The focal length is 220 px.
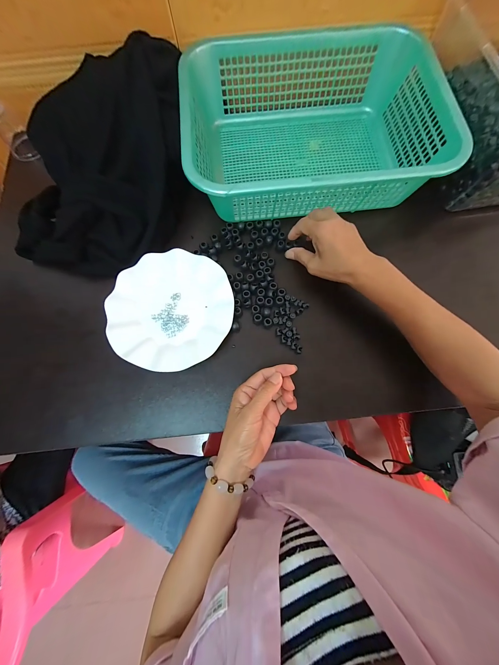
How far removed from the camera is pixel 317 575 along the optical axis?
0.600ft

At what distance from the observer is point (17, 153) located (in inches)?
17.03

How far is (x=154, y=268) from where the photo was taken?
1.155ft

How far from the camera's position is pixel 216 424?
12.67 inches

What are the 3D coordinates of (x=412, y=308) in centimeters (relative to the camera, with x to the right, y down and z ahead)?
(20.1, -2.9, 27.6)

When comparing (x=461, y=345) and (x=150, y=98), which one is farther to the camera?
(x=150, y=98)

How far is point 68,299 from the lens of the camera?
35.0 centimetres

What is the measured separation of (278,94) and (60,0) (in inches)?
13.21

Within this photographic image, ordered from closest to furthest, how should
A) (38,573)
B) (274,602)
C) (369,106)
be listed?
(274,602)
(369,106)
(38,573)

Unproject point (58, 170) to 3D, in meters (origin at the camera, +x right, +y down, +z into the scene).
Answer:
(-0.278, -0.236, 0.327)

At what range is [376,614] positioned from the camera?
0.15 metres

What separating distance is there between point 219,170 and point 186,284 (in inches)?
9.13

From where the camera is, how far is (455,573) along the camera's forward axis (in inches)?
6.86

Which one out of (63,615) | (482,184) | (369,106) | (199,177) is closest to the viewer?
(199,177)

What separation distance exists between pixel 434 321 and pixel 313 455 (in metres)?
0.28

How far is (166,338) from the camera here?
34.4 cm

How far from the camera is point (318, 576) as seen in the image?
0.18 metres

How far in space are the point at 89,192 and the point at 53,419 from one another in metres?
0.34

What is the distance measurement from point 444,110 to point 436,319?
31.0cm

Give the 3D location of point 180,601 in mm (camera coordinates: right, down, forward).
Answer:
(-79, 308, 257)

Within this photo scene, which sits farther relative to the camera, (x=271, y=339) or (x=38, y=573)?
(x=38, y=573)

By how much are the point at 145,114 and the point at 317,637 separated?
23.41 inches

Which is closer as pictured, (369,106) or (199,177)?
(199,177)
